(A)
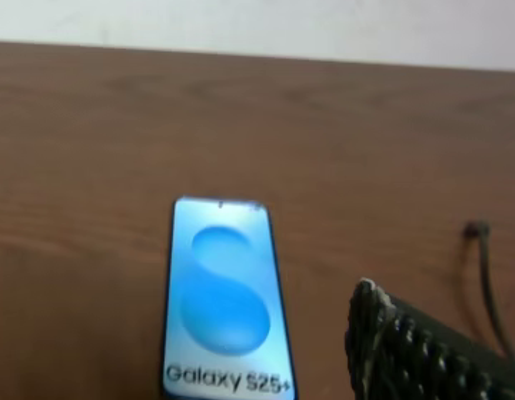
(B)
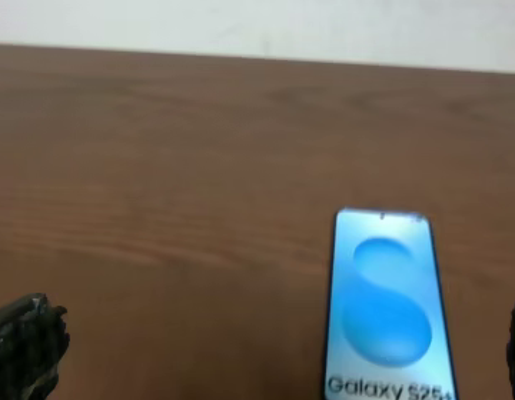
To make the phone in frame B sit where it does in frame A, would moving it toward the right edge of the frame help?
No
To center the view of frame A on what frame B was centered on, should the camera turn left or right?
Left
